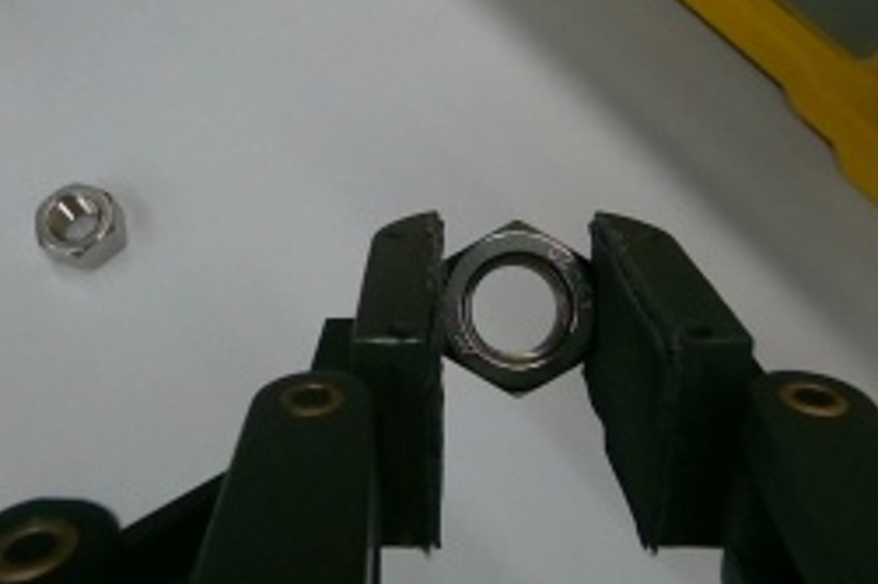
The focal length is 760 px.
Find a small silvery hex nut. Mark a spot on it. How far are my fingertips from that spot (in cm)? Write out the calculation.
Where the fingertips would meet: at (509, 274), depth ≈ 11.2 cm
Small silvery hex nut: at (78, 218), depth ≈ 21.8 cm
Forward = object depth − fingertip depth = 21.8 − 11.2 = 10.6 cm
Right of the fingertips ≈ -11.6 cm
Down from the fingertips ≈ -1.0 cm
Total distance = √(forward² + right² + down²) = √(10.6² + (-11.6)² + (-1.0)²) = 15.7 cm
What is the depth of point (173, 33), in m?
0.250
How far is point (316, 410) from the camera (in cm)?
6.8
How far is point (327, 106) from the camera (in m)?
0.243
